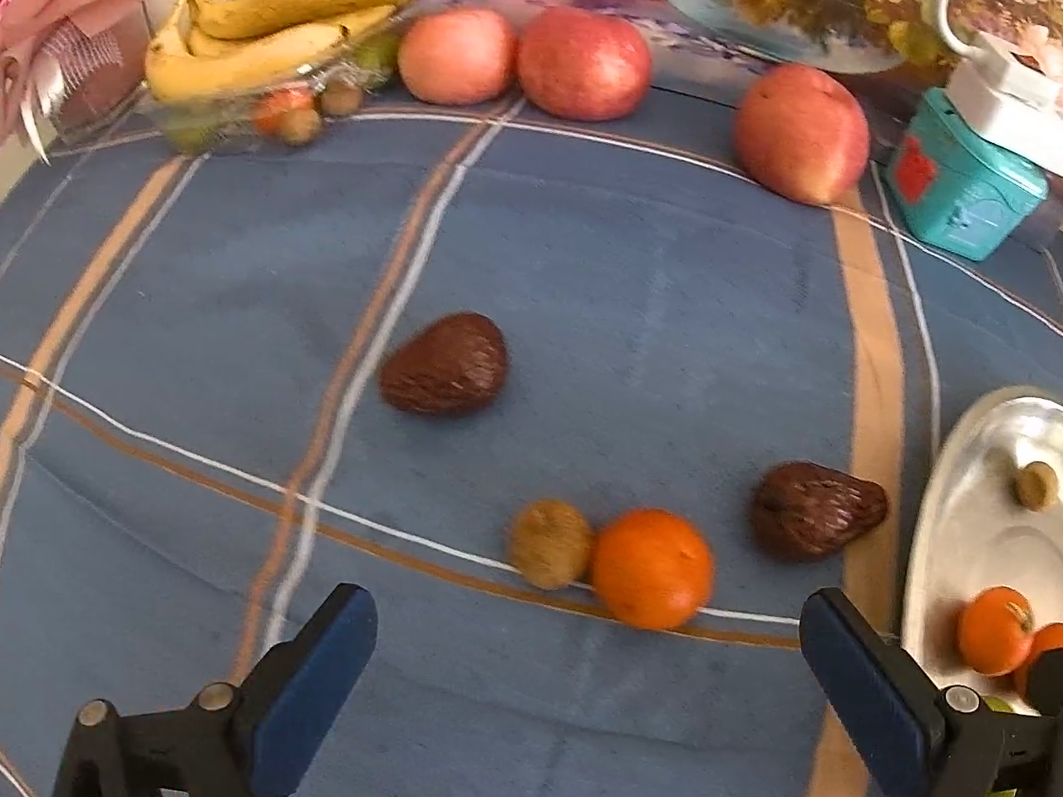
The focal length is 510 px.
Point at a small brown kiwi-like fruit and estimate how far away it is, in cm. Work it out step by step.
Location: (551, 543)
Edge pixels: (536, 587), (561, 501)
Span in the image = √((561 - 536)² + (587 - 501)²) = 90 px
True span ≈ 2.6 cm
Depth = focal length · true span / span in the image = 510 · 2.6 / 90 = 14.7 cm
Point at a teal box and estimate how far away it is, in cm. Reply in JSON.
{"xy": [962, 186], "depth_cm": 20.1}
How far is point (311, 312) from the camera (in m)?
0.19
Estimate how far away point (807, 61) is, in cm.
23.8
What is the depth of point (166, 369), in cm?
17.2
